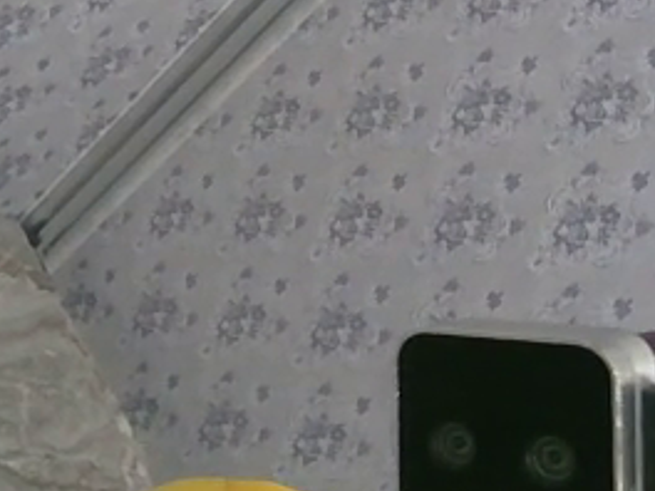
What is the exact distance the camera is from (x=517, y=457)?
0.180 meters

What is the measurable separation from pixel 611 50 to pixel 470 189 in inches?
5.50

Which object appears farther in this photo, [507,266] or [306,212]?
[306,212]

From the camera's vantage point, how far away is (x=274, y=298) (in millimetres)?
805

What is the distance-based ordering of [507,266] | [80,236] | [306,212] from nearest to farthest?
[507,266]
[306,212]
[80,236]

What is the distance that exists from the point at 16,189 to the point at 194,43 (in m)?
0.205

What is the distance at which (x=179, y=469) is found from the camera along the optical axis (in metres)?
0.824

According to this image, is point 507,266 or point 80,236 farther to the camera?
point 80,236

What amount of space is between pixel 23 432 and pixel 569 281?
39.2 cm

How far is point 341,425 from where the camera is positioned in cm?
76.9

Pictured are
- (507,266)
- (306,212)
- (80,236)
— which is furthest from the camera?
(80,236)

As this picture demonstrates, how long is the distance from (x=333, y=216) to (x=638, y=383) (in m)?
0.620

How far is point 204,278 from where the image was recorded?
0.835m

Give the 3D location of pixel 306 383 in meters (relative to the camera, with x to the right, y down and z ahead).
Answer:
(-0.018, 0.108, 0.785)

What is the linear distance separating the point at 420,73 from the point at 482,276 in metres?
0.165

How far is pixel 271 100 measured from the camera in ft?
2.696

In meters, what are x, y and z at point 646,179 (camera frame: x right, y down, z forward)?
(0.215, -0.046, 0.691)

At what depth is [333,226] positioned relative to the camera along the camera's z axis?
0.787 metres

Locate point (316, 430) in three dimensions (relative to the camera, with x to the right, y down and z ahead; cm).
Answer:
(-1.1, 14.3, 77.6)

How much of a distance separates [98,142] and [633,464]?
0.738 m

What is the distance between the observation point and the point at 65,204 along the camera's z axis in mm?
873

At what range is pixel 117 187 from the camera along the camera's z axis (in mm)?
870

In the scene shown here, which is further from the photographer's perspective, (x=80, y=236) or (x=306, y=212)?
(x=80, y=236)
